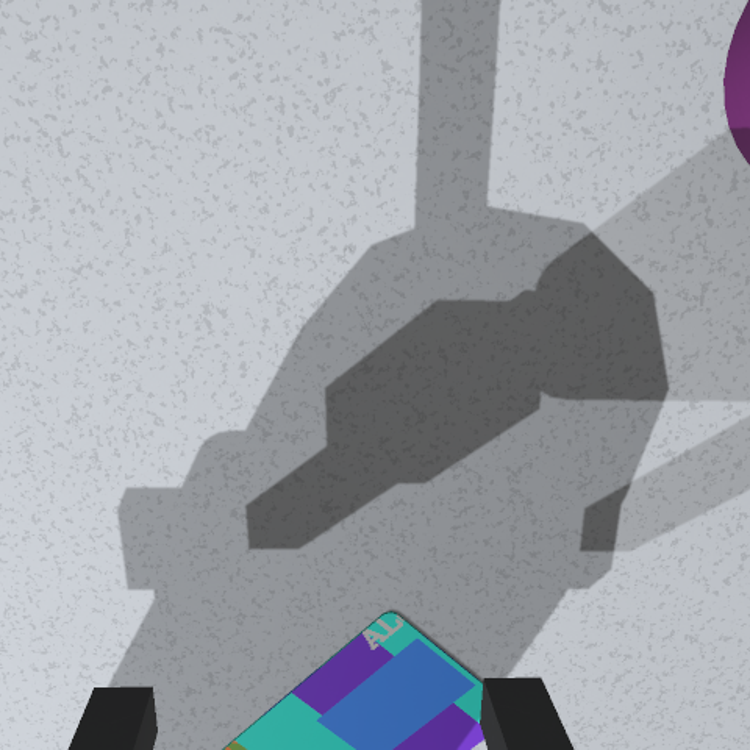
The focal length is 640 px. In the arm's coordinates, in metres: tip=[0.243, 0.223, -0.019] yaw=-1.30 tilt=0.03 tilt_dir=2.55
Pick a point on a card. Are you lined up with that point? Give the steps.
Card: pixel (375, 699)
Going straight down, the gripper lands at: (320, 601)
Gap right in the picture ~ 0.015 m
Gap up in the picture ~ -0.034 m
Picture right, in the arm's axes = (cos(yaw), sin(yaw)) = (cos(-1.30), sin(-1.30)) = (0.267, -0.964)
Picture up, in the arm's axes = (-sin(yaw), cos(yaw)) = (0.964, 0.267)
Move = gap right * picture right + gap up * picture up = 0.015 * (0.267, -0.964) + (-0.034) * (0.964, 0.267) = (-0.029, -0.024) m
Goal = tip + move = (0.243, 0.223) + (-0.029, -0.024) = (0.214, 0.199) m
Length of the move = sqrt((-0.029)**2 + (-0.024)**2) = 0.038 m
Lined up (within 0.02 m)? 0.038 >= 0.02, so no
